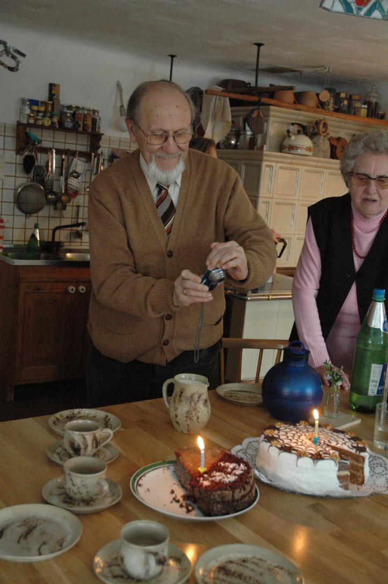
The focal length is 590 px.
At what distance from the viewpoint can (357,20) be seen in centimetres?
355

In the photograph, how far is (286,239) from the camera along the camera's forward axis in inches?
222

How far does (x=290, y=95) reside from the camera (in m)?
5.14

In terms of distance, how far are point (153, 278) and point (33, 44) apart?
3485 millimetres

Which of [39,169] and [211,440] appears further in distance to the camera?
[39,169]

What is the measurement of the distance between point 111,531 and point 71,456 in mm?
248

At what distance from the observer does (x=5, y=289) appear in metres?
3.95

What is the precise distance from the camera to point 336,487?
1157 mm

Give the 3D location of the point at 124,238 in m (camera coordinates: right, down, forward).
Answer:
(-0.21, -0.16, 1.78)

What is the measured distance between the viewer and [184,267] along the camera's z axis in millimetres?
1824

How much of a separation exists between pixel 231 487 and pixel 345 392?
87 cm

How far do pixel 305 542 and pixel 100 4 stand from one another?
344cm

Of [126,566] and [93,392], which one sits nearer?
[126,566]

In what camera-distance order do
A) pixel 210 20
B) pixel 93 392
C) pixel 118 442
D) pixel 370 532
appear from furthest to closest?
pixel 210 20 → pixel 93 392 → pixel 118 442 → pixel 370 532

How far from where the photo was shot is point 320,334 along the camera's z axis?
1.94 metres

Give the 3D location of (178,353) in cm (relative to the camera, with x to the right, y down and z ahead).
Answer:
(-5, 19, 181)

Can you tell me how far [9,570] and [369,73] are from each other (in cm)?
533

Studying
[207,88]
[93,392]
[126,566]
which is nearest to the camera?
[126,566]

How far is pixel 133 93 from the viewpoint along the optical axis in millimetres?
1789

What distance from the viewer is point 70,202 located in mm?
4711

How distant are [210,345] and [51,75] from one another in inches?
135

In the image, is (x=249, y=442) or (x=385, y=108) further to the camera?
(x=385, y=108)

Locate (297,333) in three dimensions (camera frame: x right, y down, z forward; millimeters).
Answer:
(368, 148, 2117)
